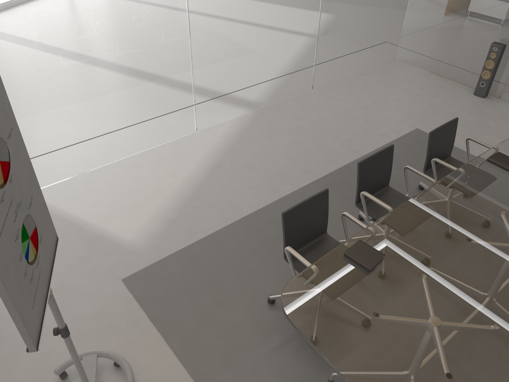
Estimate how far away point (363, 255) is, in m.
2.593
